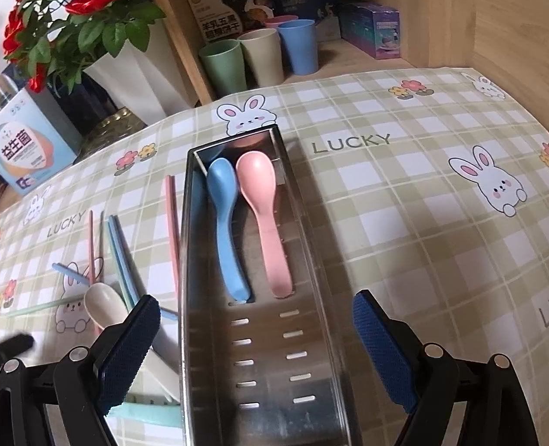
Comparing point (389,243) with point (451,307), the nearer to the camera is point (451,307).
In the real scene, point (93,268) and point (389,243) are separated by 297 mm, point to point.
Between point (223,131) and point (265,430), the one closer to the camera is point (265,430).
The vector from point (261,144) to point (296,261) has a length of 125 mm.
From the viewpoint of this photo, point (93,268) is 247 mm away.
